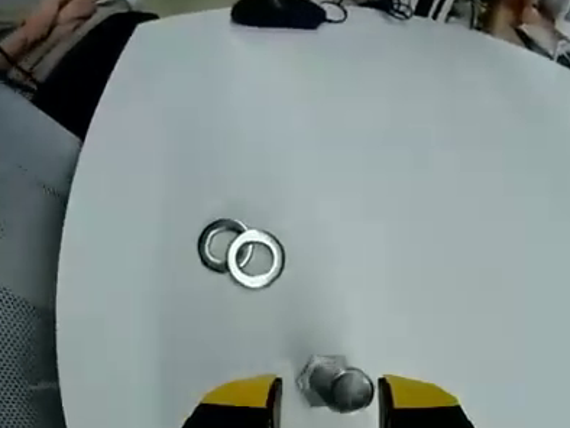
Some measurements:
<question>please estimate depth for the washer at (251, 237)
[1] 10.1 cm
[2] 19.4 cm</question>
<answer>2</answer>
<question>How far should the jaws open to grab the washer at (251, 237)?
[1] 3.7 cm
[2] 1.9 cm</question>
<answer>1</answer>
